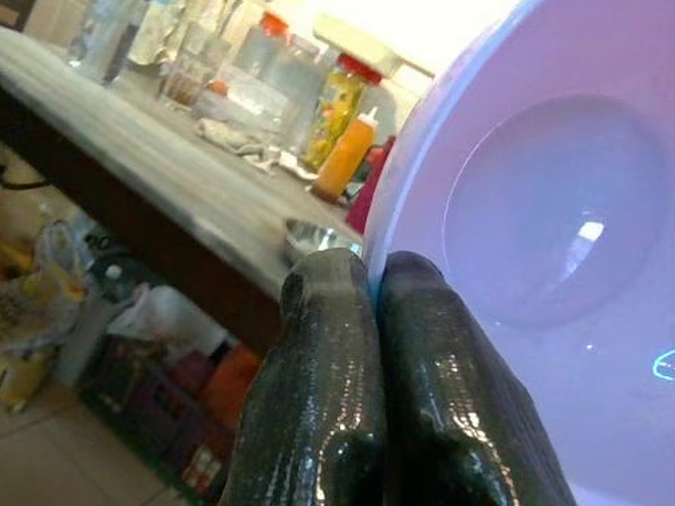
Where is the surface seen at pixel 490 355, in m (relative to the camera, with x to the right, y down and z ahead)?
(0.019, 0.013, 0.069)

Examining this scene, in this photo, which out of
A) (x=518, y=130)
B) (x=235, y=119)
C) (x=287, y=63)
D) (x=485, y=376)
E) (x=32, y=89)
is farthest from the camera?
(x=287, y=63)

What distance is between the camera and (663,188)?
0.14 m

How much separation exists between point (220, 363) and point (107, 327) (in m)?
0.25

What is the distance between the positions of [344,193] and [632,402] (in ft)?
2.88

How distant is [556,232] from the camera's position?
0.14 metres

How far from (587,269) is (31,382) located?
117.7 cm

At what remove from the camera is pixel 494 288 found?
0.14m

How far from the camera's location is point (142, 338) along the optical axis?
1.14 m

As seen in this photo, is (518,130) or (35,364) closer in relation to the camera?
(518,130)

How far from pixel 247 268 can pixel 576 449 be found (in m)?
0.39

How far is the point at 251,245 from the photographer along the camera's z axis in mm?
528

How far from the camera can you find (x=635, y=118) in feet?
0.44

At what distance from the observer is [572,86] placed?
0.413 ft

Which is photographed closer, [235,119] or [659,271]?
[659,271]

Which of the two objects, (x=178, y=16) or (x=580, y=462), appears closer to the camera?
(x=580, y=462)

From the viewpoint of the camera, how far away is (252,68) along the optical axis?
119.3 cm

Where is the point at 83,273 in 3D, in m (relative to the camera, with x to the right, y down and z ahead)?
(-0.492, 0.040, 1.028)

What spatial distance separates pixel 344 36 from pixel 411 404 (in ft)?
3.46

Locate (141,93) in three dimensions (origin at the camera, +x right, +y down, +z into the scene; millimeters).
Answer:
(-336, -275, 907)

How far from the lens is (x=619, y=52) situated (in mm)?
119

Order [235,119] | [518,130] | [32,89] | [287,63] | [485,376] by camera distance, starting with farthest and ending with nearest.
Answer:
[287,63], [235,119], [32,89], [518,130], [485,376]

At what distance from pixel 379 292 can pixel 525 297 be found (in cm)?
7.6
